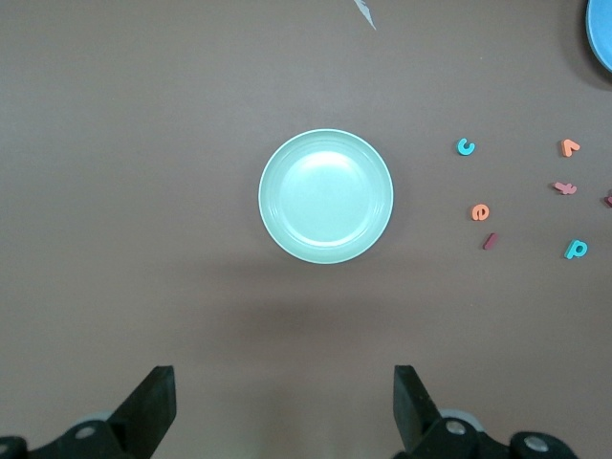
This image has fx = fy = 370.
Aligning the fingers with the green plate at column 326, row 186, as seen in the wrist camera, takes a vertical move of 4 inches up.
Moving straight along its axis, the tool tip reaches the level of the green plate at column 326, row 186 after 16 inches.
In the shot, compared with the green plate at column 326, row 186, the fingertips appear lower.
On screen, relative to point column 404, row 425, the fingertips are higher.
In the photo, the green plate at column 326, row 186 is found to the right of the gripper.
